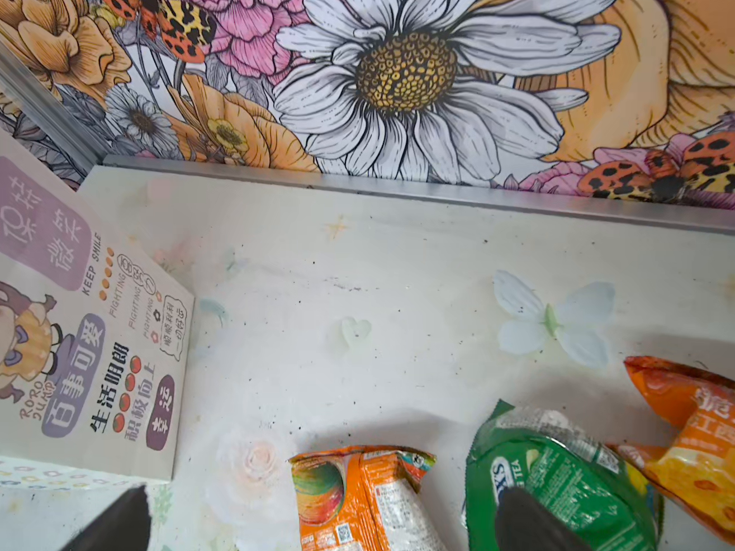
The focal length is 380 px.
Moving sideways at a steady speed, the paper bag near column 0, row 368 would exit the picture quickest by heading which way, right or left? Answer: Left.
Trimming one side off the image so that the green packet near column 532, row 452 stays in, which side goes, the right or left? Answer: Left.
